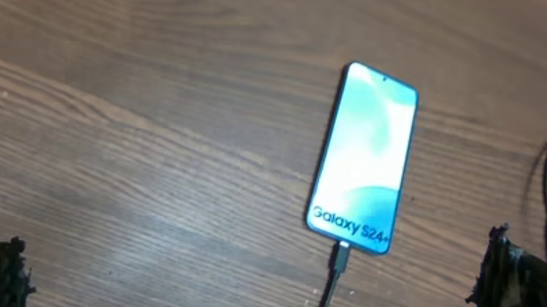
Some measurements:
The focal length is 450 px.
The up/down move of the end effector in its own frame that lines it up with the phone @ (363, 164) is 13.3 cm down.
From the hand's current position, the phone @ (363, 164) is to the right.
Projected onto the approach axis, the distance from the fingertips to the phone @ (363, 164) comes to 24.8 cm.
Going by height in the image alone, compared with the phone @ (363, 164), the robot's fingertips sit lower.
